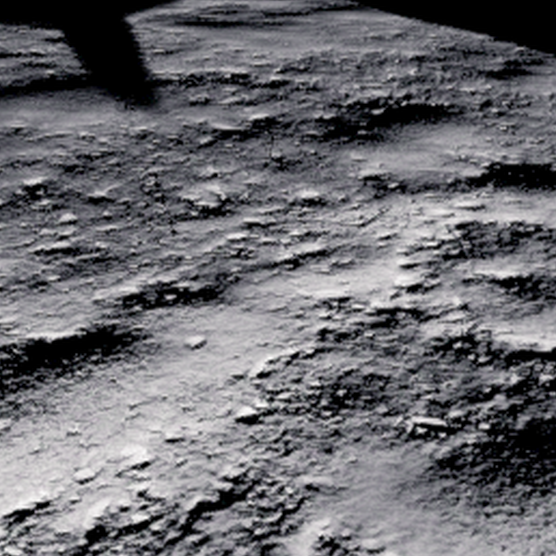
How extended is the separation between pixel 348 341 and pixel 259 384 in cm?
29

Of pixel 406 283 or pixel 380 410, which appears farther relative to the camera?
pixel 406 283

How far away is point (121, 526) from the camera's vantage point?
1.19 metres

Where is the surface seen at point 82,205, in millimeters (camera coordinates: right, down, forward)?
(-816, -317, 2877)

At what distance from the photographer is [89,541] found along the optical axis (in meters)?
1.16

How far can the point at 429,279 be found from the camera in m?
2.10

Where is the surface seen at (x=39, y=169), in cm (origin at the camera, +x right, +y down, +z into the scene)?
(-111, -52, 319)

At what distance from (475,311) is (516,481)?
68 centimetres

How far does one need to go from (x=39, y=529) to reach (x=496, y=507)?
2.52ft

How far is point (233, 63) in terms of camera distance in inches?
193

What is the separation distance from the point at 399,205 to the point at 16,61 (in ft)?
11.1

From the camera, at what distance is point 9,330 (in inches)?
74.3

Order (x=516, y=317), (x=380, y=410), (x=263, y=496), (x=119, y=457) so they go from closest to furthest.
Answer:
(x=263, y=496)
(x=119, y=457)
(x=380, y=410)
(x=516, y=317)

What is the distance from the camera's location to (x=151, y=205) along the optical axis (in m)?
2.87

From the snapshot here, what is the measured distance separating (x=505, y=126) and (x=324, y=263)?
6.74ft

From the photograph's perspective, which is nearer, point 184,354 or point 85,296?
point 184,354

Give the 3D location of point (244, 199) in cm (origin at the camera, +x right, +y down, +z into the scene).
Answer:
(-14, -35, 292)

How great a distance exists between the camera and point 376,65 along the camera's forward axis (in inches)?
194

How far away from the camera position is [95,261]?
7.74 feet

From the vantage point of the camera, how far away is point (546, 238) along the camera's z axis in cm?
244

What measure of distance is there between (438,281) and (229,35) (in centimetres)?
441

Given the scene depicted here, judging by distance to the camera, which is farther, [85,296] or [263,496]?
[85,296]

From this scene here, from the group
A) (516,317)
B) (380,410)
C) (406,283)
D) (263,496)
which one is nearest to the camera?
(263,496)
